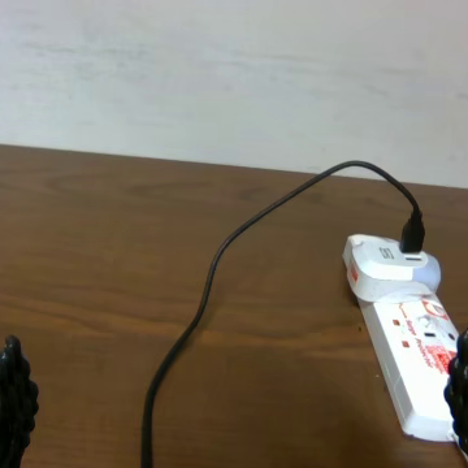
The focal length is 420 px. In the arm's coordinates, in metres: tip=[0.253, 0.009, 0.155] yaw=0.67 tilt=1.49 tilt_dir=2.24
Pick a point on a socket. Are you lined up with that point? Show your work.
Socket: pixel (420, 358)
Where the gripper would land, going straight down: below the image
Offset right in the image: about 0.137 m
Offset up in the image: about 0.149 m
Image right, in the arm's axes = (cos(yaw), sin(yaw)) = (cos(0.67), sin(0.67)) = (0.784, 0.621)
Image up, in the arm's axes = (-sin(yaw), cos(yaw)) = (-0.621, 0.784)
Move = offset right * image right + offset up * image up = 0.137 * (0.784, 0.621) + 0.149 * (-0.621, 0.784) = (0.015, 0.202) m
Goal = tip + move = (0.253, 0.009) + (0.015, 0.202) = (0.268, 0.211) m
Distance to move = sqrt(0.015^2 + 0.202^2) = 0.203 m
Lined up (within 0.02 m)? 0.203 >= 0.02, so no
